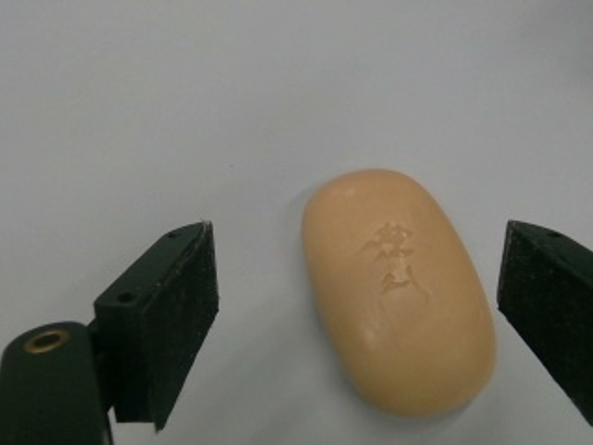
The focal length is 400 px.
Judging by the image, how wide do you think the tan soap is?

around 0.056 m

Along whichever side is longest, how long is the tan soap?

around 0.091 m

